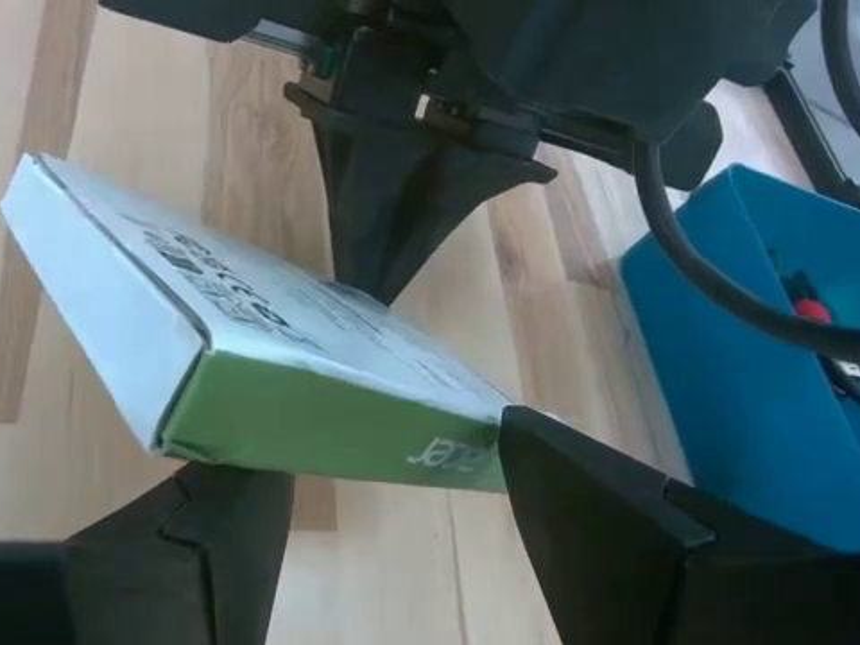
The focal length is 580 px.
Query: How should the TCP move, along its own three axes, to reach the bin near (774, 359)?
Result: 16.3 centimetres to the right, then 3.8 centimetres down, then 11.8 centimetres forward
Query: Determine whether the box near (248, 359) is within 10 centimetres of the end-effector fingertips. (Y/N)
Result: Y
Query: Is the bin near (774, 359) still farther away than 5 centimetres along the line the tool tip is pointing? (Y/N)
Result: Y
